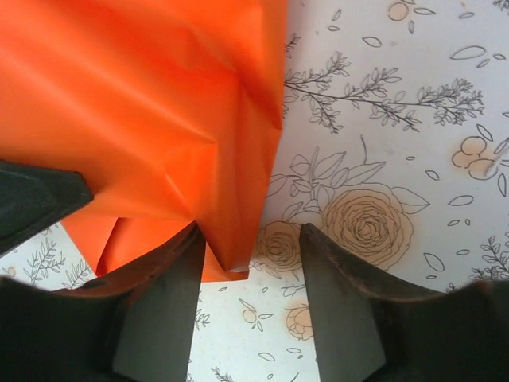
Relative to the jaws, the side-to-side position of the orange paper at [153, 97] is 4.0 centimeters left.
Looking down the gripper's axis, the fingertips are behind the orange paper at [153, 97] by 2.9 centimeters.
